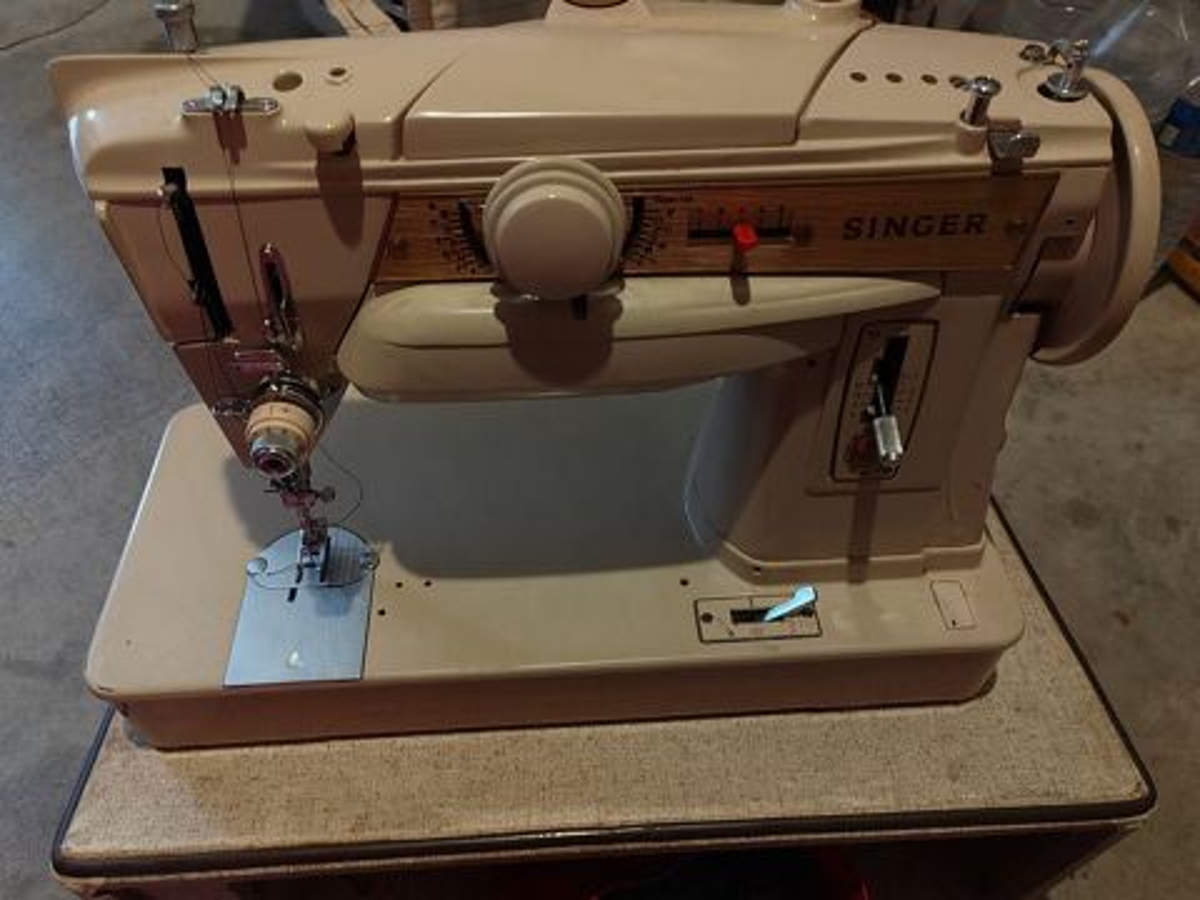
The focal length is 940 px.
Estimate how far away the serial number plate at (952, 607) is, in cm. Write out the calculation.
Edge pixels: (943, 579), (962, 629)
Real size ≈ 2.2 cm
Size in the image = √((962 - 943)² + (629 - 579)²) = 53 px
Depth = focal length × real size / size in the image = 940 × 2.2 / 53 = 39.0 cm
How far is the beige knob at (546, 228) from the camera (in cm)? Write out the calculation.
Edge pixels: (481, 226), (628, 226)
Real size ≈ 4.2 cm
Size in the image = 628 - 481 = 147 px
Depth = focal length × real size / size in the image = 940 × 4.2 / 147 = 26.9 cm
